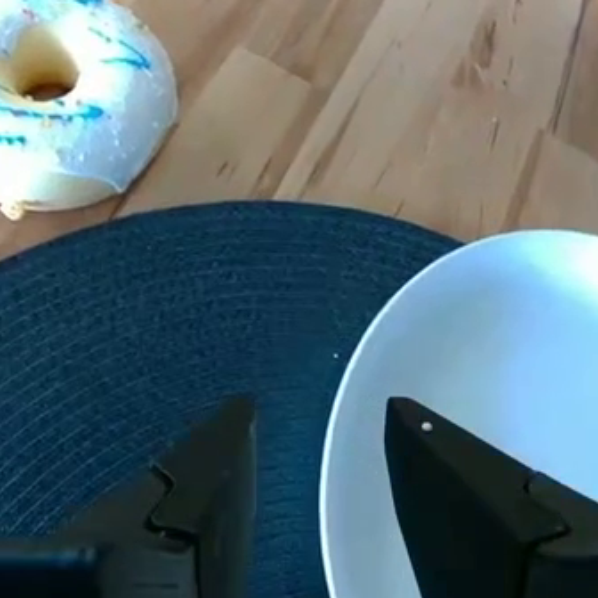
If the gripper moved sideways into the cream donut, which side of the gripper, right or left, would trail behind the contact, as the camera sees it?
A. left
B. right
=> B. right
If you stood opposite the camera facing the lens, which side is the cream donut on, left or right?
A. left
B. right
=> B. right
To blur out the part of the white plate near column 557, row 340 for privacy, which half of the image can stay sharp, left or right?
A. right
B. left
=> B. left
